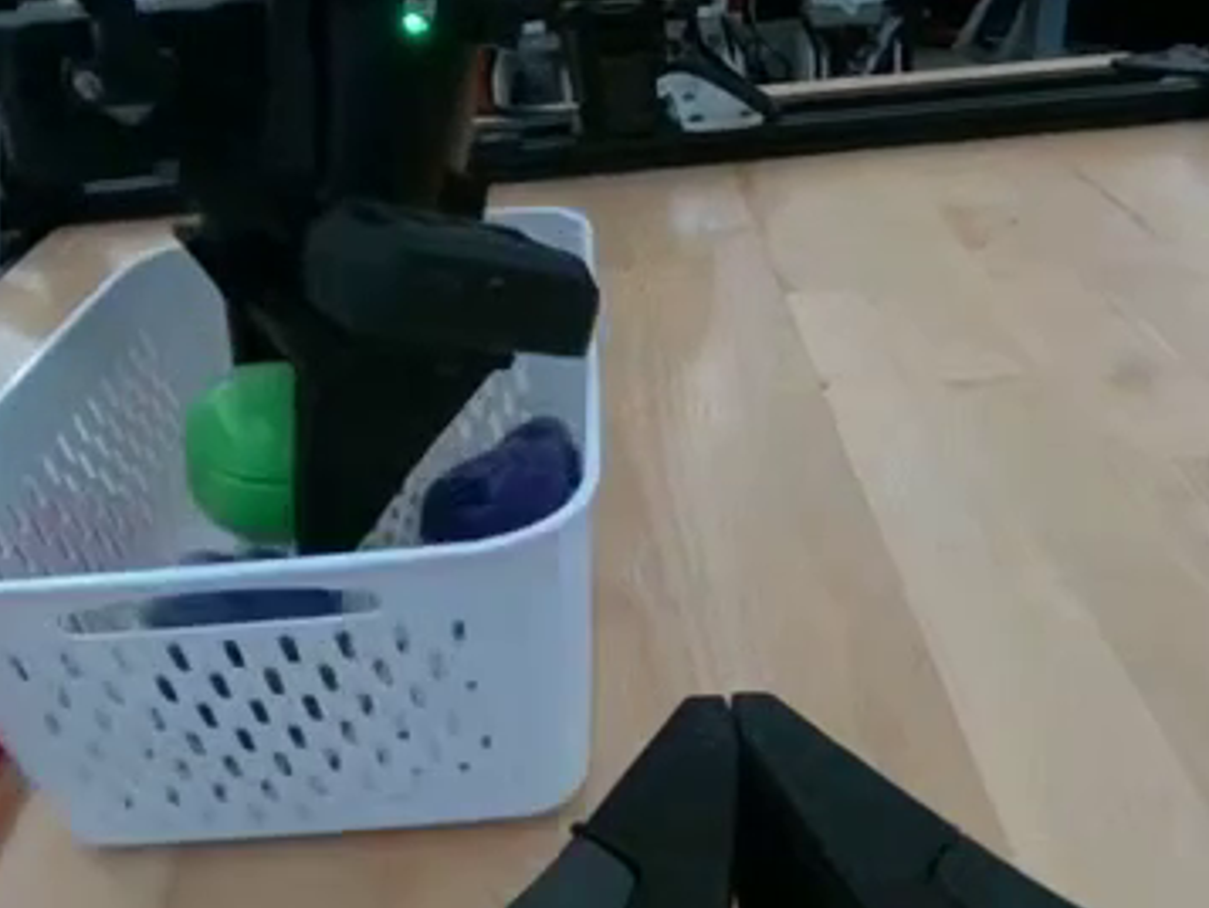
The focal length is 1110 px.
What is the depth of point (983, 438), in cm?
37.0
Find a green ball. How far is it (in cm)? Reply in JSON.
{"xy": [242, 425], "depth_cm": 27.8}
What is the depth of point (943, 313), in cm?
45.0
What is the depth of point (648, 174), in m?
0.624
